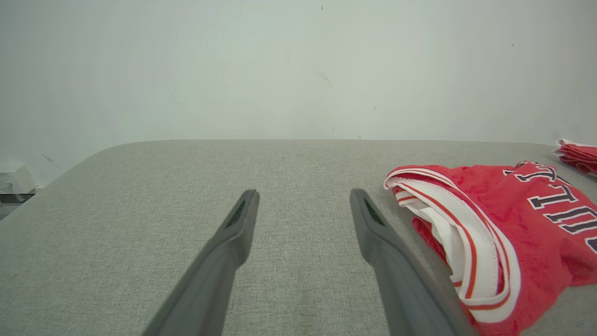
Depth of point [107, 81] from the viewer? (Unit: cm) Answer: It's about 61.5 cm away.
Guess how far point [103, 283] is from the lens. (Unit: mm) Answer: Approximately 184 mm.
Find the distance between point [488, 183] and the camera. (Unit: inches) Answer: 9.2 in or so.
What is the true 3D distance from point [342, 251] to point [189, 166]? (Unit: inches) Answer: It's about 9.9 in.
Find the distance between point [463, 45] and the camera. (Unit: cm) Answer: Approximately 63.3 cm.
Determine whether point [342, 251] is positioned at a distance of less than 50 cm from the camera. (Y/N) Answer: Y
